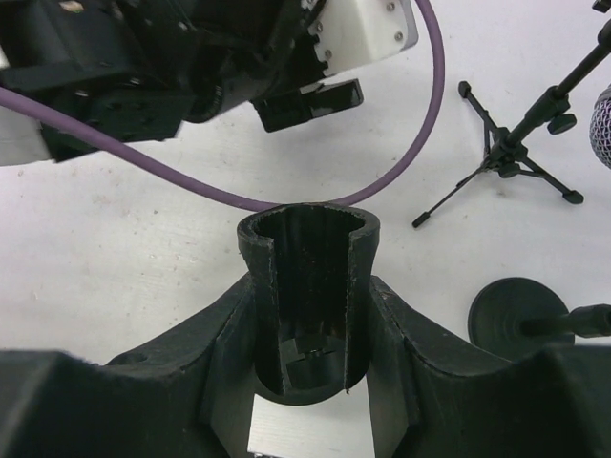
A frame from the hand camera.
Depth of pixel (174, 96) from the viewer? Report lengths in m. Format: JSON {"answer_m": 0.223}
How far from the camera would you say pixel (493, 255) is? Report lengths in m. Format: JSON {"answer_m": 0.458}
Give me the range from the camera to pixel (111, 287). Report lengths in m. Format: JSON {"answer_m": 0.452}
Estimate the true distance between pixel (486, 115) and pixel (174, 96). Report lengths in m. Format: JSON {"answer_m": 0.367}
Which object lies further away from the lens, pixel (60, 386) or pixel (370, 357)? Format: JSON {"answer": "pixel (370, 357)"}
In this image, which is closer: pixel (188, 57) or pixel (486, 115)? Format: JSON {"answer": "pixel (188, 57)"}
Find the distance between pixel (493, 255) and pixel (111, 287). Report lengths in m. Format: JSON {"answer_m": 0.422}
